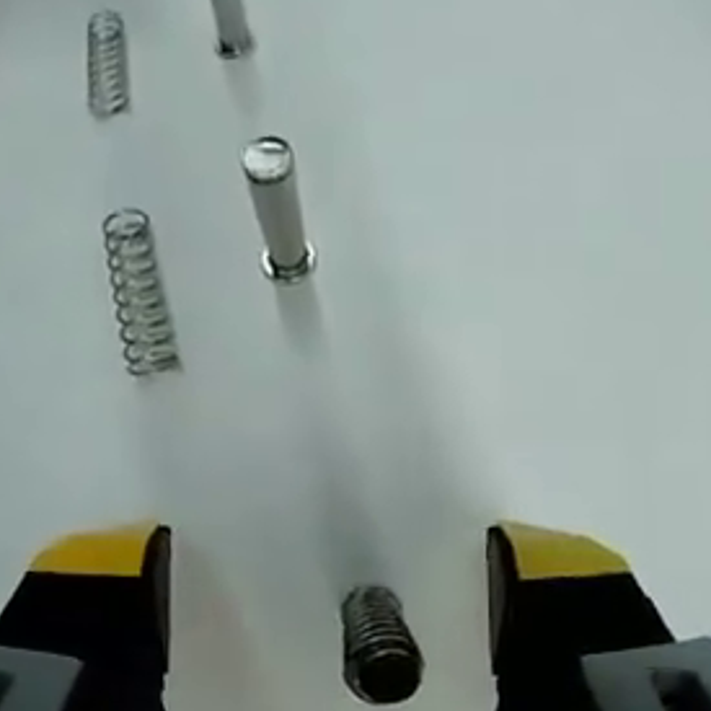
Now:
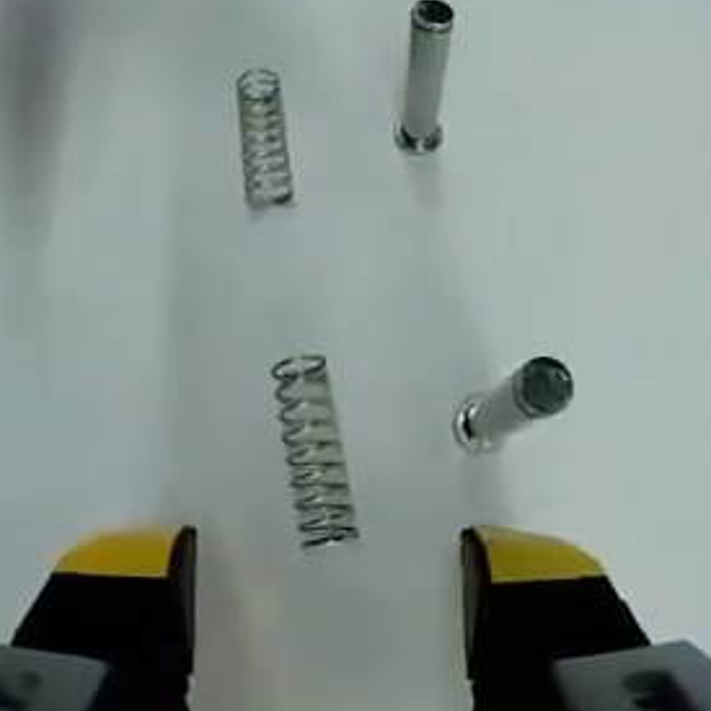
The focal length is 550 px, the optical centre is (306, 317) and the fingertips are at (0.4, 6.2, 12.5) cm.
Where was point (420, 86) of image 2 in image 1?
out of view
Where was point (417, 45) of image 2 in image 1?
out of view
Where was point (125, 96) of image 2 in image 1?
[5, 57]
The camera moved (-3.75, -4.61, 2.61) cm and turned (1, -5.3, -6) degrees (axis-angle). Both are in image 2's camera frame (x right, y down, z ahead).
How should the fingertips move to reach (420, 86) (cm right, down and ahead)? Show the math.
Same point in image 1: out of view, so can't triangulate
Depth ~ 16.1 cm
Right of the camera ~ 3.6 cm
Down from the camera ~ -7.3 cm
Offset = (right, down, depth) - fingertips = (3.6, -7.3, 16.1) - (0.4, 6.2, 12.5) = (3.2, -13.5, 3.6) cm
Would closing now pinch that exact spot? no
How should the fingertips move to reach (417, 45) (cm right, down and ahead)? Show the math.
Same point in image 1: out of view, so can't triangulate
Depth ~ 14.4 cm
Right of the camera ~ 3.2 cm
Down from the camera ~ -7.9 cm
Offset = (right, down, depth) - fingertips = (3.2, -7.9, 14.4) - (0.4, 6.2, 12.5) = (2.8, -14.1, 1.9) cm
Would closing now pinch that exact spot? no
